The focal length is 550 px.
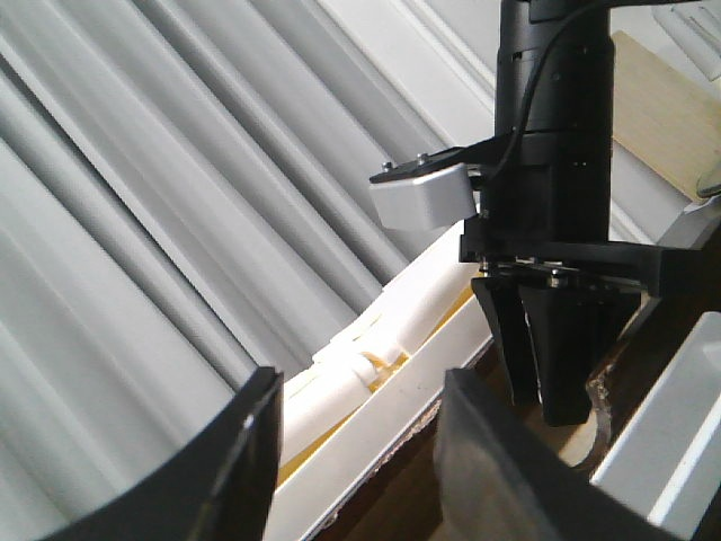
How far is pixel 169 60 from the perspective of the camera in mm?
945

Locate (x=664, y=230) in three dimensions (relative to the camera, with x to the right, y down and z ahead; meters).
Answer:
(0.627, -0.036, 1.160)

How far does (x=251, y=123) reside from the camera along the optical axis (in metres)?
1.001

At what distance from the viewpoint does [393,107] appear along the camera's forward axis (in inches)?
43.21

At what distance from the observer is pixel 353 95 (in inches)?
42.89

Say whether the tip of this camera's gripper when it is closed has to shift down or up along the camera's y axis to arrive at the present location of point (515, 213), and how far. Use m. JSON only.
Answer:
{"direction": "up", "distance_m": 0.049}

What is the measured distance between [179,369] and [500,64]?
0.673 metres

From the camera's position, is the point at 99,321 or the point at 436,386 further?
the point at 99,321

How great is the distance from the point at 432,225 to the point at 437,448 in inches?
5.02

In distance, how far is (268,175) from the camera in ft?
3.087

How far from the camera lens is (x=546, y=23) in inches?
9.75

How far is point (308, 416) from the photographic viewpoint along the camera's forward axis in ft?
1.018

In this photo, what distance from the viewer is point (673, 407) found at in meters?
0.237

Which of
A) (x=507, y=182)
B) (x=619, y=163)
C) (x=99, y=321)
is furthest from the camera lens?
(x=619, y=163)

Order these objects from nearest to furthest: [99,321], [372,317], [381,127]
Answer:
[372,317] < [99,321] < [381,127]

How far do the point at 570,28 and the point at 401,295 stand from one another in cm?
19.8

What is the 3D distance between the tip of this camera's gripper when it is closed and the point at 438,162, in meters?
0.140

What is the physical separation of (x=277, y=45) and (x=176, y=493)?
107.0 cm

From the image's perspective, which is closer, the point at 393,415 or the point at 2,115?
the point at 393,415

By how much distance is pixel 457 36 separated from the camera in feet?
3.916

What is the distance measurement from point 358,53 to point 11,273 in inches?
28.20

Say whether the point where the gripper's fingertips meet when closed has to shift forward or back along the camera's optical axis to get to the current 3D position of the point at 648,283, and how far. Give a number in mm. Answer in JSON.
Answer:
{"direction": "forward", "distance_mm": 94}

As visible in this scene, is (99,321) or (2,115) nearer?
(99,321)

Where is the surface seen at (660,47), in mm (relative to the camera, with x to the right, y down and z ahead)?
(710, -474, 1330)

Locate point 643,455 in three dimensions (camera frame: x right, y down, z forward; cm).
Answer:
(11.3, 8.3, 22.5)

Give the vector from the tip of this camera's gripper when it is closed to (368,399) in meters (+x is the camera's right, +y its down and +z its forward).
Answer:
(0.005, 0.055, 0.205)

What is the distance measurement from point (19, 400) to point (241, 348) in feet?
0.962
